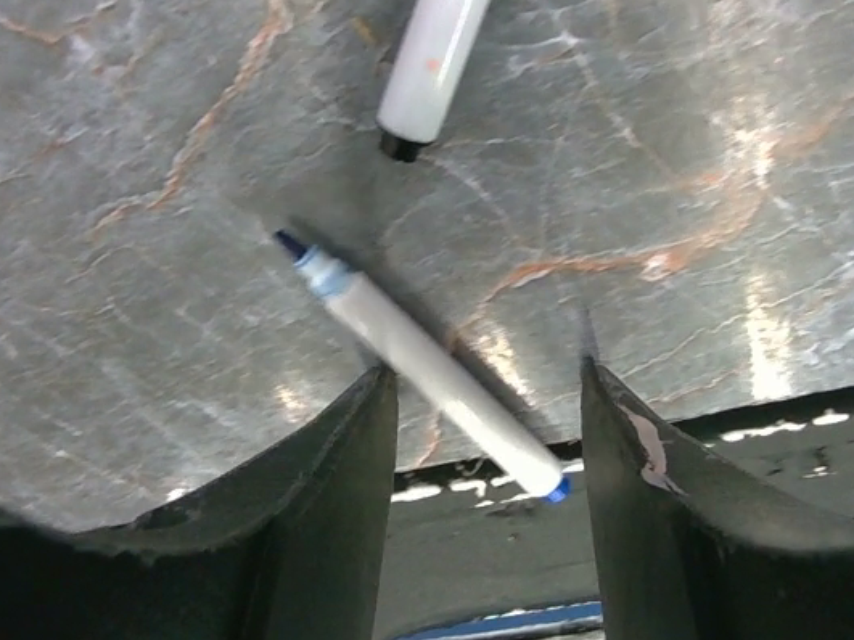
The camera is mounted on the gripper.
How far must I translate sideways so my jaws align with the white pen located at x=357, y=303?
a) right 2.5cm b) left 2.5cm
b
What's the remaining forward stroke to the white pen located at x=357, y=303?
0.6cm.
